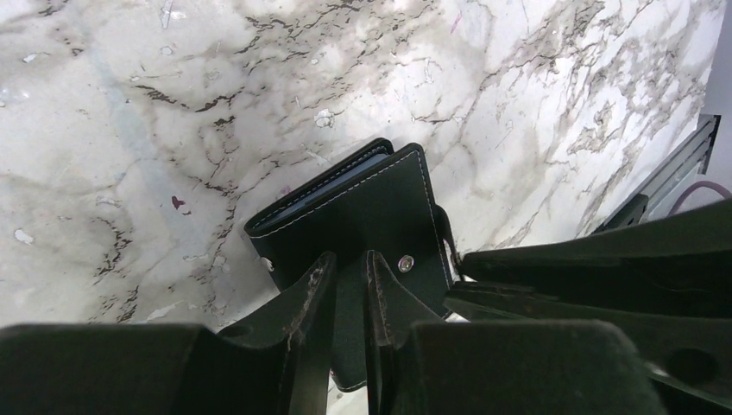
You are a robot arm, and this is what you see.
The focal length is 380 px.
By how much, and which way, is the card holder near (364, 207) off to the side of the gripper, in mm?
5 mm right
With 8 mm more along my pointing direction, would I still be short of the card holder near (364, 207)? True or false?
true
